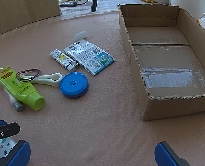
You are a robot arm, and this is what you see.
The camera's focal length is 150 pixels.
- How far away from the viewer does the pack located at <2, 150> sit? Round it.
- 7 in
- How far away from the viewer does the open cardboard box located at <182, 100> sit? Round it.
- 6 in
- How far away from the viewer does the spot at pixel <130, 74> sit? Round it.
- 10 in
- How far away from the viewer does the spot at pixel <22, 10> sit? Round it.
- 16 in
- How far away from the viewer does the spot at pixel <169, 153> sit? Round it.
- 3 in
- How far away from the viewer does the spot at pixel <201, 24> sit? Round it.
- 15 in
